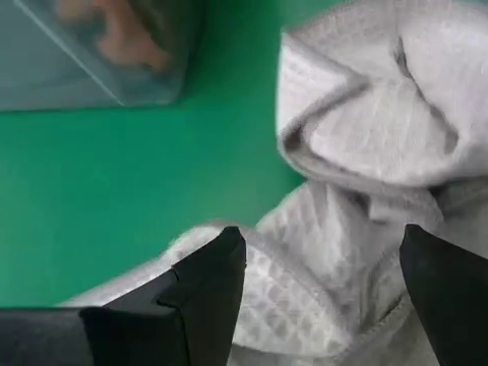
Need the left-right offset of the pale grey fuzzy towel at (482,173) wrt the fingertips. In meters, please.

Something like 0.059 m to the right.

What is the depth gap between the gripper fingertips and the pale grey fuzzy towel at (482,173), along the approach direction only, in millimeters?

Approximately 16 mm.

